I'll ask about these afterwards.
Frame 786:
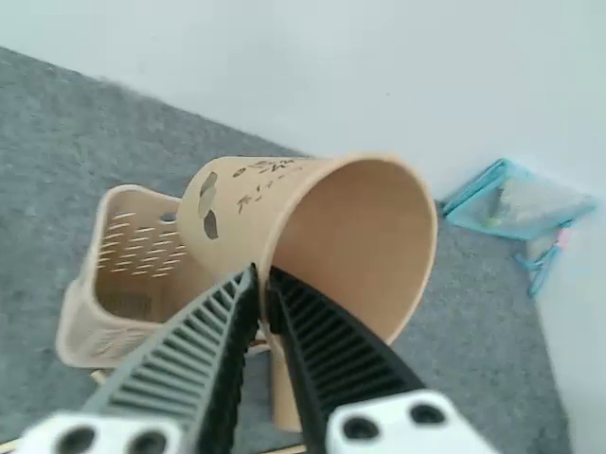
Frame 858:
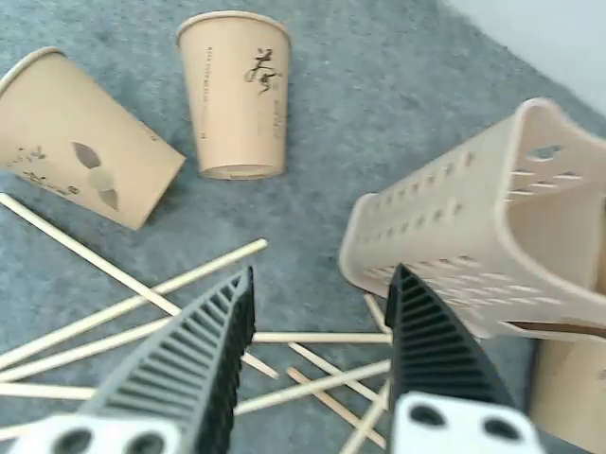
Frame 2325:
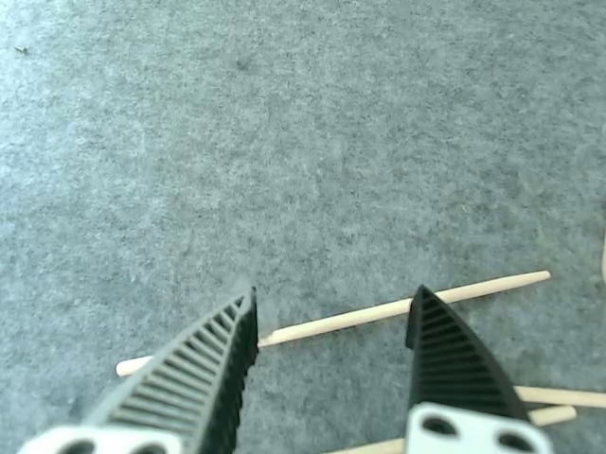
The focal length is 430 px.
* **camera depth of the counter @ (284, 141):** 23 cm.
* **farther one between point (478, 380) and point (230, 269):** Point (230, 269).
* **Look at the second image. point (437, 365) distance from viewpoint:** 9 cm.
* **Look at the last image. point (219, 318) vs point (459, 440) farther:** Point (219, 318).
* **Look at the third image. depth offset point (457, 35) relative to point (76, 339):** 7 cm.
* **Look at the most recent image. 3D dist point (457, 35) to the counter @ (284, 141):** 13 cm.
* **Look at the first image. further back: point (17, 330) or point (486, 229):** Point (486, 229).
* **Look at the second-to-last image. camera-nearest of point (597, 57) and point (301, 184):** Point (301, 184).
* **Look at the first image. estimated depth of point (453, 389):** 50 cm.
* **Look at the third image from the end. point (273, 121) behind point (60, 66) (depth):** 10 cm.
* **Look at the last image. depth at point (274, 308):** 19 cm.
